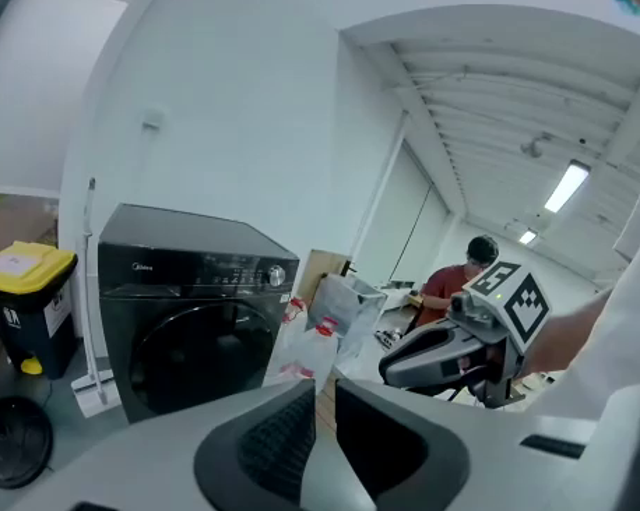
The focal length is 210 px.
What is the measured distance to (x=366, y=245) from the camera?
2621 millimetres

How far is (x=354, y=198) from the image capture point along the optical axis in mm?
1975

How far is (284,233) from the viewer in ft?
5.156

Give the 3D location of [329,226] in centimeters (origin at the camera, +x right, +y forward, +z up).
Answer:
(8.0, 187.7, 25.7)

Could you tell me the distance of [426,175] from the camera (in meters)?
3.116

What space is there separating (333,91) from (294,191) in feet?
2.641

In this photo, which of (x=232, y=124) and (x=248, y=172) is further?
(x=248, y=172)

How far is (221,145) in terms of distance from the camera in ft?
3.470

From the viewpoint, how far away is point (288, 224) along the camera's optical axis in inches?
61.67

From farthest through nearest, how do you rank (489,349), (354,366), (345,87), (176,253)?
1. (354,366)
2. (345,87)
3. (176,253)
4. (489,349)

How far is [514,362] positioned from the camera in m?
0.146

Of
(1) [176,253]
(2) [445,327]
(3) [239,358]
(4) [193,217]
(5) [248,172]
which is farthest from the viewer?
(5) [248,172]

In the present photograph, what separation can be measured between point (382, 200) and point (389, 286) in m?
1.832

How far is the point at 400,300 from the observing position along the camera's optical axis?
4.083m

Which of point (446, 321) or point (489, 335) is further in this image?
point (446, 321)

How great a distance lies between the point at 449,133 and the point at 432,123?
0.282 metres

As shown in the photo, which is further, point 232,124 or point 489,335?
point 232,124

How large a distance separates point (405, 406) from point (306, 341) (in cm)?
120.2

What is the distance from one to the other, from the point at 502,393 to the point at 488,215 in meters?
5.484

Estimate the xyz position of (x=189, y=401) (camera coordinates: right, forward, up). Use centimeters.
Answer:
(-50.5, 61.3, -53.9)

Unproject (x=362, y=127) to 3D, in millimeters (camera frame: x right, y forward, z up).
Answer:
(356, 1687, 1110)

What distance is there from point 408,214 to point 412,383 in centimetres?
332.7

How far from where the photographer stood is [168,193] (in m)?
0.956
